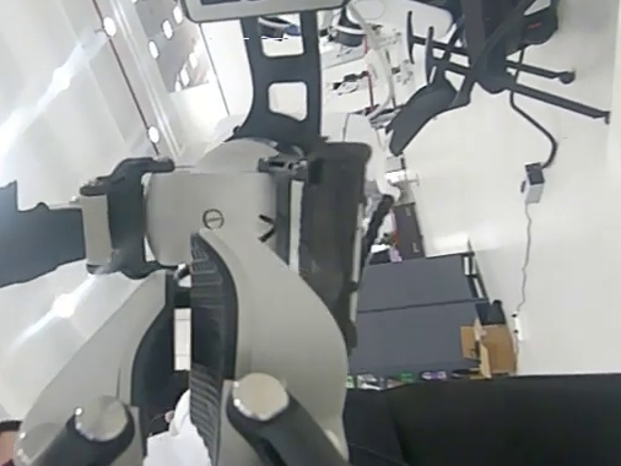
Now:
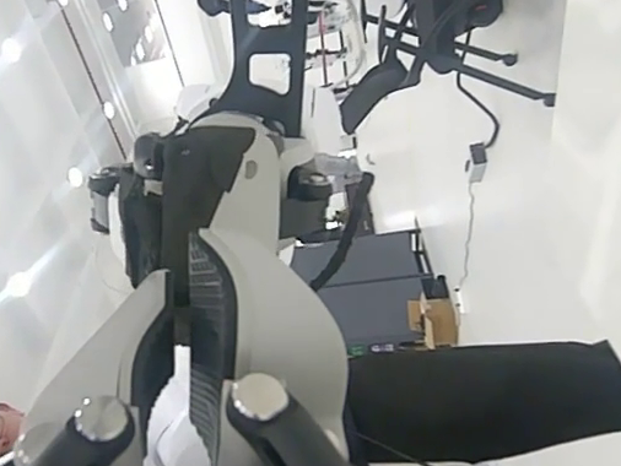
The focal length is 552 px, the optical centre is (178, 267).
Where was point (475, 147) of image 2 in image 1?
[531, 168]
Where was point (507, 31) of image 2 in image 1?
[563, 48]
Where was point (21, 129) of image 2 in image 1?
[69, 154]
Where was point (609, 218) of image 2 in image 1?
out of view
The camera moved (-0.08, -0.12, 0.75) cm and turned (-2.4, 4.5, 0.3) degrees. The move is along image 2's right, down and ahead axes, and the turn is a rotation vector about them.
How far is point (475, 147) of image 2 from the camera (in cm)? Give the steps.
Same point in image 1: (531, 168)
Lens distortion: small
Corrected for the turn = (531, 168) rotated by (2.4, -4.5, -0.3) degrees = (475, 147)
Disparity in x = 475 - 475 = 0 px, too small to triangulate
Depth by eye: about 298.6 cm
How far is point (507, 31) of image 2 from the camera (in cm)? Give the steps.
Same point in image 1: (563, 48)
Lens distortion: small
Corrected for the turn = (563, 48) rotated by (2.4, -4.5, -0.3) degrees = (506, 31)
Disparity in x = 506 - 507 = -1 px, too small to triangulate
Depth by eye: about 232.0 cm
